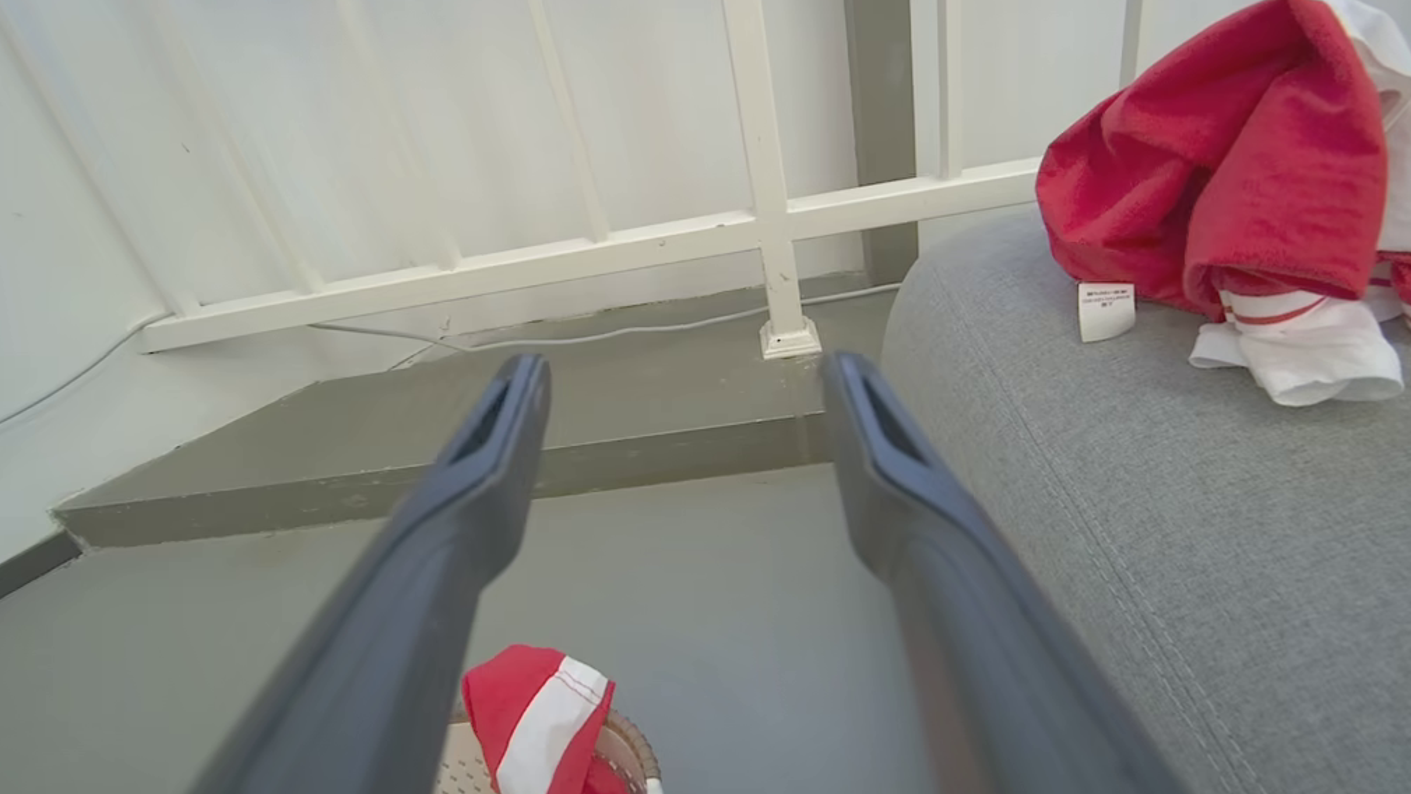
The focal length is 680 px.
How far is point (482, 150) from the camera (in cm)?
104.3
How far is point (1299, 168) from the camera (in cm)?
24.8
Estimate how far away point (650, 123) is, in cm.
100.8
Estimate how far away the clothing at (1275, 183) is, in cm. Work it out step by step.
True size ≈ 13.9 cm
Edge pixels: (1177, 47), (1378, 325)
Size in pixels = √((1378 - 1177)² + (325 - 47)²) = 343 px
Distance = focal length × true size / size in pixels = 680 × 13.9 / 343 = 27.6 cm
